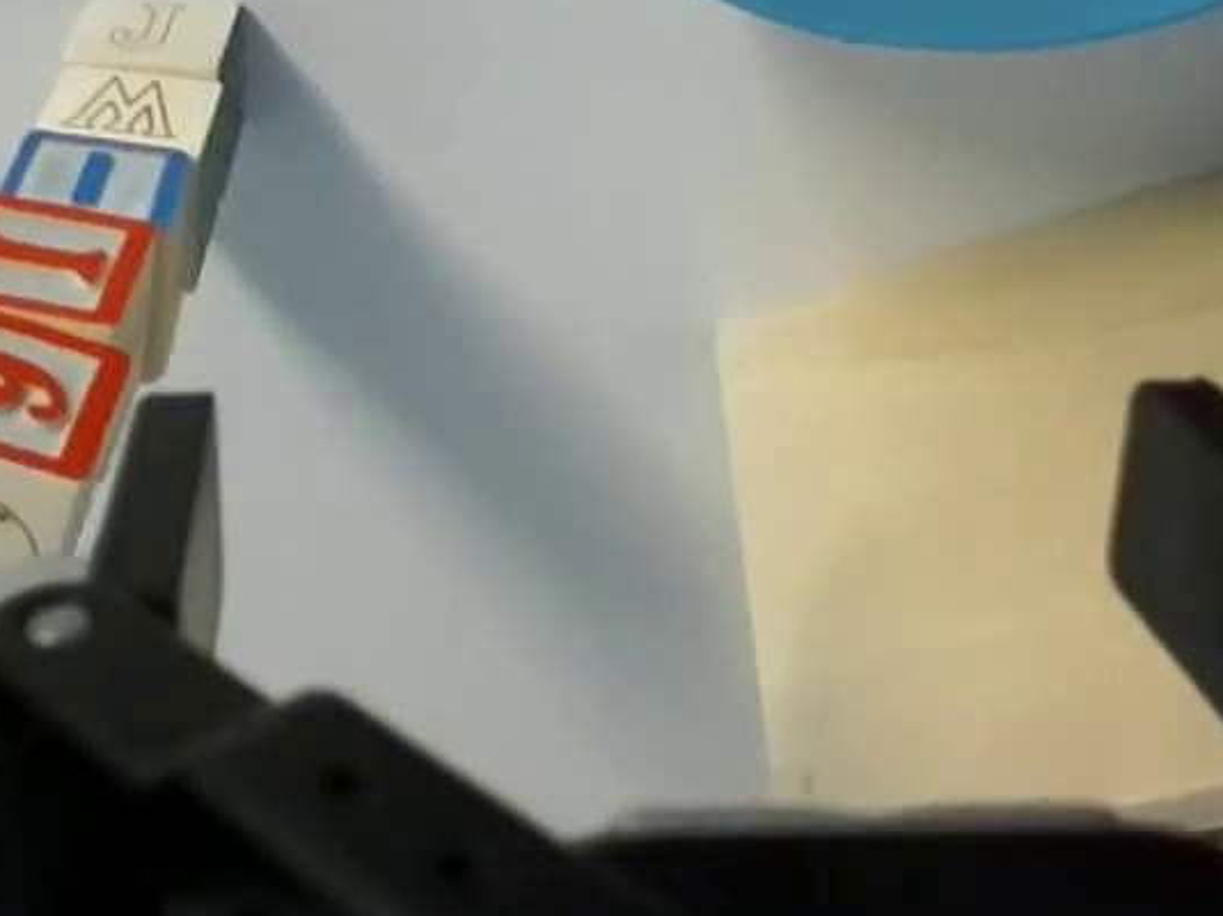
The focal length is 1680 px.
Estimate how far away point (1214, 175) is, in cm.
34.4
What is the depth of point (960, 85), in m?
0.34
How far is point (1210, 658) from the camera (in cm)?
14.4
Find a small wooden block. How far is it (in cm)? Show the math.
Pixel: (143, 35)
Endpoints: (74, 24), (234, 44)
Size in pixels = √((234 - 74)² + (44 - 24)²) = 161 px
Real size ≈ 3.2 cm
Distance from the camera = focal length × real size / size in pixels = 1680 × 3.2 / 161 = 33.4 cm
